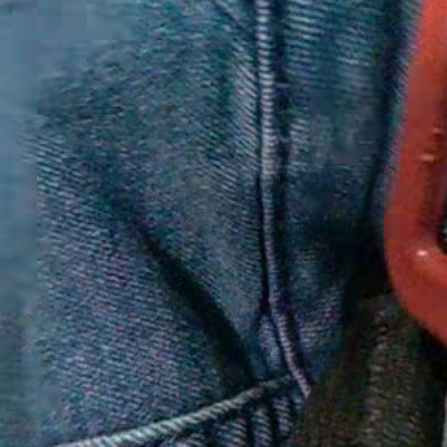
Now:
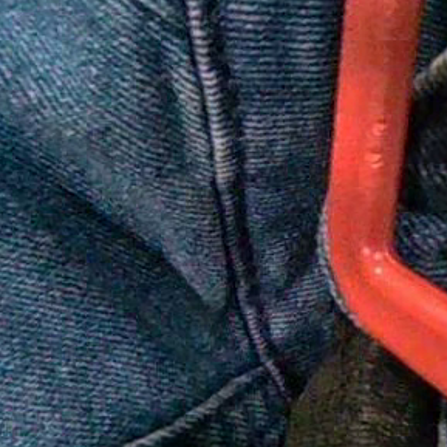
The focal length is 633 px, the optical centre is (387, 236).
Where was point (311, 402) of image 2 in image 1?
on the gripper
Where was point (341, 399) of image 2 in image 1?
on the gripper
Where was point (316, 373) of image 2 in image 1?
on the gripper
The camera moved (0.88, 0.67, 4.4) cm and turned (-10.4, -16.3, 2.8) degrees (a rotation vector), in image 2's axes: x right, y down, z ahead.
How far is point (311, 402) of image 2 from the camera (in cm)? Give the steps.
Same point in image 1: it moves with the camera, so can't triangulate
Estimated depth ~ 6.8 cm
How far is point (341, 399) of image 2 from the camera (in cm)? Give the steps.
Same point in image 1: it moves with the camera, so can't triangulate
Estimated depth ~ 6.4 cm
